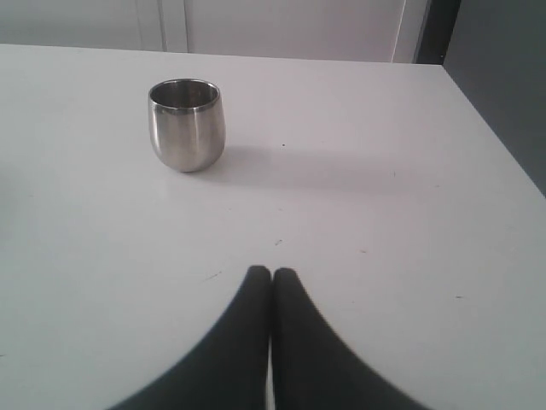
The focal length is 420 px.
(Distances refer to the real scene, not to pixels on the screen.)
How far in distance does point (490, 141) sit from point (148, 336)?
441 millimetres

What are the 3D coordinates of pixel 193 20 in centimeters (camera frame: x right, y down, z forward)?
(-19.5, -40.9, 104.3)

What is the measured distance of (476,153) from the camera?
1.597 ft

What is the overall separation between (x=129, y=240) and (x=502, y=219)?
0.337m

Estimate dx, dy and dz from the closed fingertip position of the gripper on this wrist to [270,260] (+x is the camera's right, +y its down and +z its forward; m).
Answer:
(-0.001, 0.028, 0.222)

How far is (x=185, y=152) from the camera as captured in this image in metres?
0.408

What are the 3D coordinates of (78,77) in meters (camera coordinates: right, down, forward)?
(-0.283, -0.160, 0.619)

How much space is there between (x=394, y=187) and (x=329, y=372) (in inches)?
14.89

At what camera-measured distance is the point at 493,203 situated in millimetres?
413

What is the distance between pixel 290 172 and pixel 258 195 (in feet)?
0.169

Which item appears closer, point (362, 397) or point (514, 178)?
point (362, 397)

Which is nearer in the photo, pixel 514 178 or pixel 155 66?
pixel 514 178

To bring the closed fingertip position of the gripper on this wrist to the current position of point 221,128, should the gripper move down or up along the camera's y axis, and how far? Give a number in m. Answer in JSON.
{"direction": "up", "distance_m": 0.091}

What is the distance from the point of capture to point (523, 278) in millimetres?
337

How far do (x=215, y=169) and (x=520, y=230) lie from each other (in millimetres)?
296

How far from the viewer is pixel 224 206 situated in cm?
39.5

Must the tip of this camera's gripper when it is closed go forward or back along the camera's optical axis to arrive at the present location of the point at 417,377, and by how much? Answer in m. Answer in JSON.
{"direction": "forward", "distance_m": 0.148}

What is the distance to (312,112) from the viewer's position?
556 mm

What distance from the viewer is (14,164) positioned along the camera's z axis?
437 millimetres

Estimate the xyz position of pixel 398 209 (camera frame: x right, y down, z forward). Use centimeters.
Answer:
(12.0, 2.2, 40.0)

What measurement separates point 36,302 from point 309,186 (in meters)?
0.253

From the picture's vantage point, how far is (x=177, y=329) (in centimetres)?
28.9

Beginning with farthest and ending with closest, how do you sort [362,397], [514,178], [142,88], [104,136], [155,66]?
[155,66] > [142,88] > [104,136] > [514,178] > [362,397]

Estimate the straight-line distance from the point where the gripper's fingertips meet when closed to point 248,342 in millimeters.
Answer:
42

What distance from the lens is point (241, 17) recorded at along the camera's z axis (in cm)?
102.5

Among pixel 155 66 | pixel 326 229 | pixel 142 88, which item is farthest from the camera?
pixel 155 66

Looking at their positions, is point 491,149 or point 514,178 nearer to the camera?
point 514,178
